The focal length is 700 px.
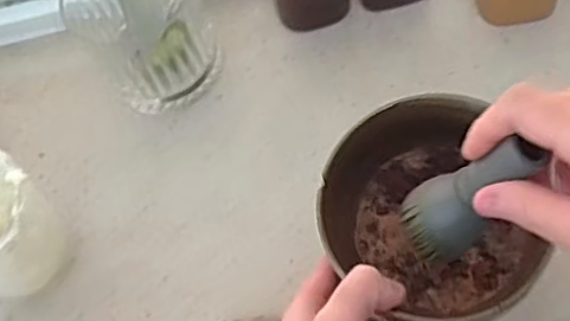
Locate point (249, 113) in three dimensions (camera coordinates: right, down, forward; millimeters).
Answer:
(-25, -35, 519)

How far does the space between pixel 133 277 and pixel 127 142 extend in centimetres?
9.8

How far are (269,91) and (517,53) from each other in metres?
0.188

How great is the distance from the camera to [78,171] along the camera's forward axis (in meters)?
0.518

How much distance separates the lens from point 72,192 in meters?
0.511

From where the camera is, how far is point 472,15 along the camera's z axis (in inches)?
20.59

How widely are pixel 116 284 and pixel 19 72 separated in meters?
0.195

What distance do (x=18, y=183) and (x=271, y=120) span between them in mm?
176

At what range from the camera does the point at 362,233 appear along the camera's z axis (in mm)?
414

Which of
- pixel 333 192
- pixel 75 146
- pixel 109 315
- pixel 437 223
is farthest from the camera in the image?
pixel 75 146

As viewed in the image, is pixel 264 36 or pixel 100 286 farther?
pixel 264 36

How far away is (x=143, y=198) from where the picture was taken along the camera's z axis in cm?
50.6

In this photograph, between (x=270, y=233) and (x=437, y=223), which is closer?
(x=437, y=223)

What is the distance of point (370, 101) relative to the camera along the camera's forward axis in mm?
505

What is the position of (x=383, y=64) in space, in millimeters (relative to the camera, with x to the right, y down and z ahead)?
(74, -72, 516)

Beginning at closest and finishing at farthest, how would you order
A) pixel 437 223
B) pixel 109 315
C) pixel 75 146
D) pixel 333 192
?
pixel 437 223, pixel 333 192, pixel 109 315, pixel 75 146

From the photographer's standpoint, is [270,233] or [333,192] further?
[270,233]

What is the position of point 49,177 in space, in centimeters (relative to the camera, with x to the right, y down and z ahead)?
(-16.3, 1.0, 51.6)

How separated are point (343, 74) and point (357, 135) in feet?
0.476

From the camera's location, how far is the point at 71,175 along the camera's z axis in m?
0.517

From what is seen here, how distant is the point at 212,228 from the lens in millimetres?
492

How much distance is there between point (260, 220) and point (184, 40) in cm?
14.3

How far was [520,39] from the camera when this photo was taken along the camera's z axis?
510 millimetres
